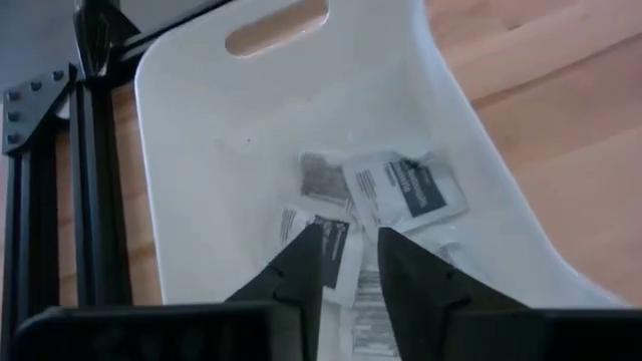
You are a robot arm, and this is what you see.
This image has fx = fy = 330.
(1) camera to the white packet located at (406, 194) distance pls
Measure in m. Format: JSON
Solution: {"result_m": 0.18}
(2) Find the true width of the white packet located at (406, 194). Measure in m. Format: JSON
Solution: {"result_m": 0.06}
